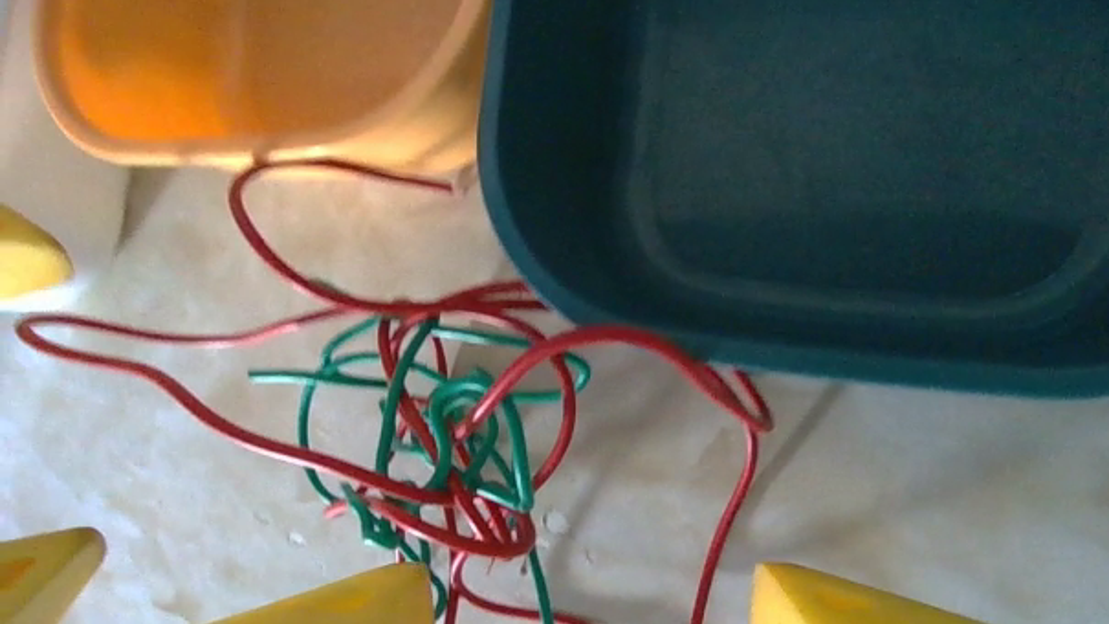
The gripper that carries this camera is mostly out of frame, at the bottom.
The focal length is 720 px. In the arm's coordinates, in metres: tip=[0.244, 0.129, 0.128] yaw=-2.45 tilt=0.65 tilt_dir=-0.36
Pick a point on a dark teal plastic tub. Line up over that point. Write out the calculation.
Dark teal plastic tub: at (820, 127)
Spot straight below the gripper: (736, 490)
Offset right in the picture ~ 0.027 m
Offset up in the picture ~ 0.100 m
Picture right, in the arm's axes = (cos(yaw), sin(yaw)) = (cos(-2.45), sin(-2.45)) = (-0.770, -0.638)
Picture up, in the arm's axes = (-sin(yaw), cos(yaw)) = (0.638, -0.770)
Move = offset right * picture right + offset up * picture up = 0.027 * (-0.770, -0.638) + 0.100 * (0.638, -0.770) = (0.043, -0.094) m
Goal = tip + move = (0.244, 0.129) + (0.043, -0.094) = (0.287, 0.035) m
Length of the move = sqrt(0.043**2 + (-0.094)**2) = 0.103 m
Lined up already (within 0.02 m)? 0.103 >= 0.02, so no
